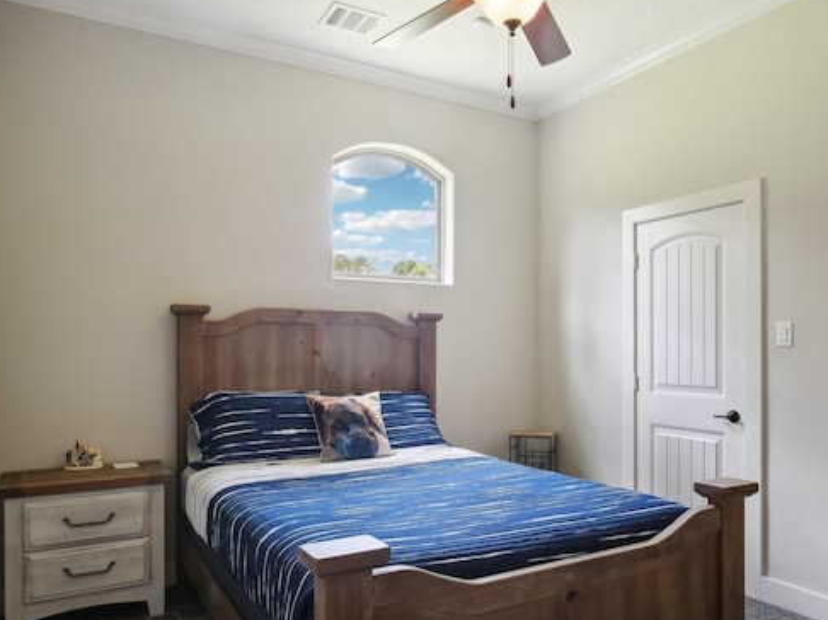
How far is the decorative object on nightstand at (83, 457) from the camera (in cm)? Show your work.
Edges: (65, 457), (103, 457)
Physical span ≈ 18.0 cm
Span in pixels = 103 - 65 = 38 px
Focal length ≈ 630 px
Distance = focal length * physical span / span in pixels = 630 * 18.0 / 38 = 298.4 cm
